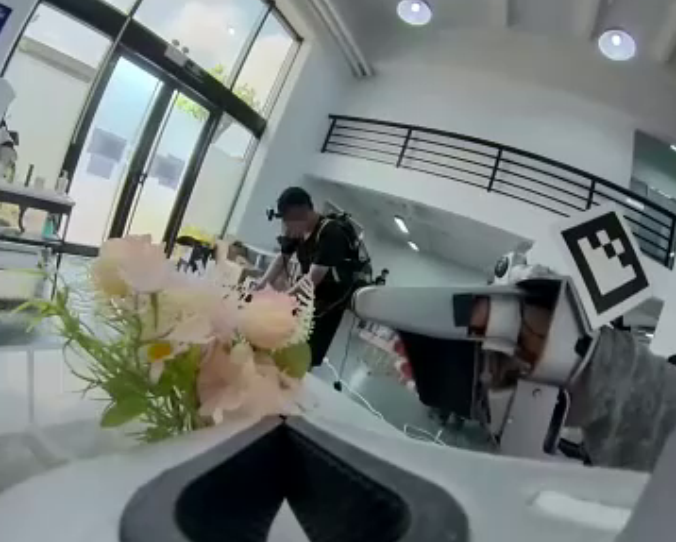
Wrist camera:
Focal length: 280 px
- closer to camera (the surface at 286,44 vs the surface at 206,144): the surface at 206,144
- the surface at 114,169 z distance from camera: 2.50 m
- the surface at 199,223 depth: 3.82 m
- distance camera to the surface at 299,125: 4.56 m
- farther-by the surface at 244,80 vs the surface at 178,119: 0.63 m
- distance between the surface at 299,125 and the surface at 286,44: 1.42 m
